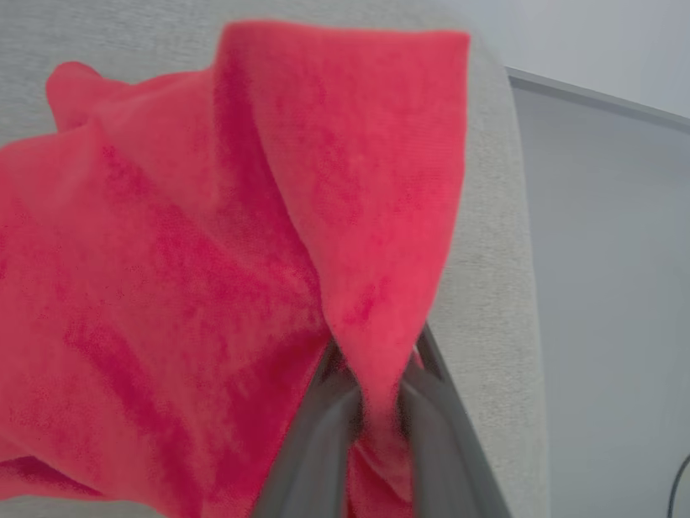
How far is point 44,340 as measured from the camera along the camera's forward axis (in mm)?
160

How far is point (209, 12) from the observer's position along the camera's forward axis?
0.251 m

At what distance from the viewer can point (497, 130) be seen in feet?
0.971

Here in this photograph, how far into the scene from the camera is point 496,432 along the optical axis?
243mm

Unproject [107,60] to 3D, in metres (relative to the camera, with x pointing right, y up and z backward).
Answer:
(-0.128, 0.107, -0.223)

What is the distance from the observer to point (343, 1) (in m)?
0.289

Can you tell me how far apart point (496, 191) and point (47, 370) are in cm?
26.4

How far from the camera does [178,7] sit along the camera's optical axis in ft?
0.807

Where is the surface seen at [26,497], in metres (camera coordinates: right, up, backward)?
(-0.133, -0.099, -0.178)

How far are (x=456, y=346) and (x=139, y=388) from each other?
0.169 metres

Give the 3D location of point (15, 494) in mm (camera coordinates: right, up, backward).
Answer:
(-136, -97, -176)

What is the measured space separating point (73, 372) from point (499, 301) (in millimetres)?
226

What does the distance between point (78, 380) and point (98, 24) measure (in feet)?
0.629

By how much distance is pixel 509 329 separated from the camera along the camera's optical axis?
0.856 feet

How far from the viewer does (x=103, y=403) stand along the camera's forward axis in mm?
154

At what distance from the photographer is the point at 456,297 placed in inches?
9.97
